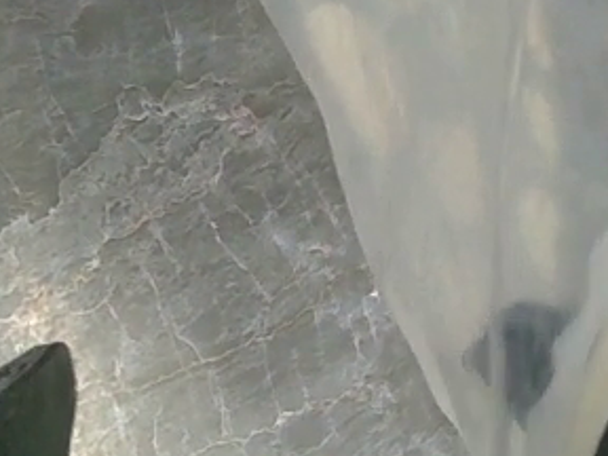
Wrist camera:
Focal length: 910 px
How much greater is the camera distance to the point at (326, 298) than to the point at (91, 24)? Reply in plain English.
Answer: The point at (326, 298) is 5.4 cm farther back.
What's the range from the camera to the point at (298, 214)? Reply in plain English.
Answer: 30.5 cm, roughly.
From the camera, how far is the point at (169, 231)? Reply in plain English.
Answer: Somewhere near 28.2 cm.
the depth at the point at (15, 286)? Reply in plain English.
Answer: 26.0 cm.
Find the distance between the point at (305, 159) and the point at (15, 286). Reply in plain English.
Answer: About 10.1 cm, straight-line.
